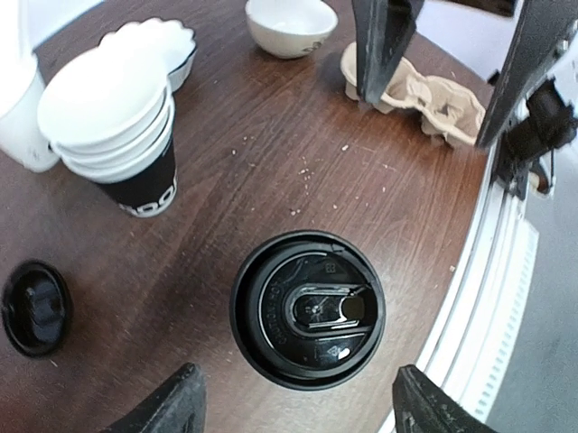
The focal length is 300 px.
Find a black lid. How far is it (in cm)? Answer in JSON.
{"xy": [308, 302], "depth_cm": 14.8}
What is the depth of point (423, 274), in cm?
30.2
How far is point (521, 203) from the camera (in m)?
0.370
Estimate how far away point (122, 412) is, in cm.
19.9
